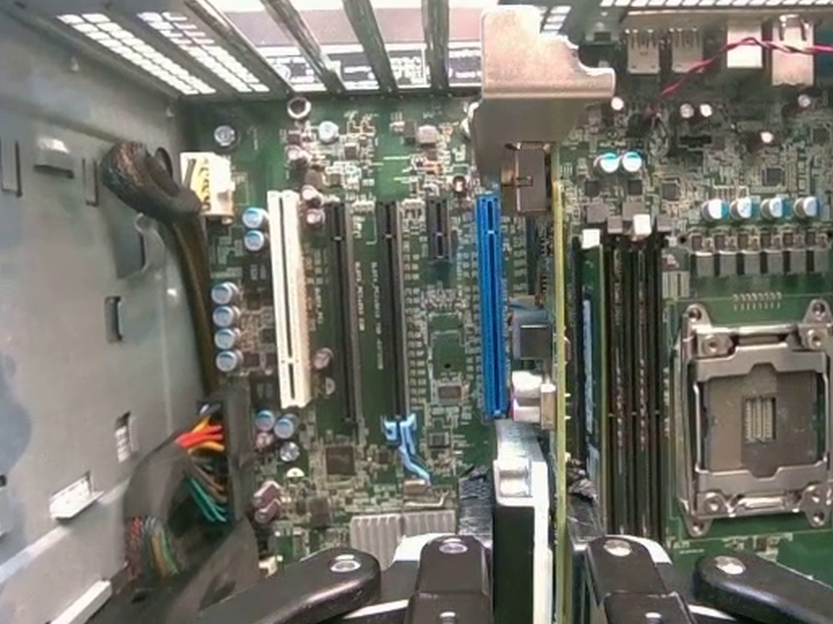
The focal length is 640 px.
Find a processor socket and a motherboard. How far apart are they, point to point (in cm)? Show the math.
Processor socket: pixel (759, 449), depth ≈ 28.4 cm
Motherboard: pixel (751, 221), depth ≈ 27.9 cm
Difference in the image plane ≈ 10.2 cm
Depth difference = 28.4 − 27.9 = 0.5 cm
Total distance = √(difference in the image plane² + depth difference²) = √(10.2² + 0.5²) = 10.2 cm
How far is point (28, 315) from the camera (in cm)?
16.8
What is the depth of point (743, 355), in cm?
27.7
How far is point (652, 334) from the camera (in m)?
0.276
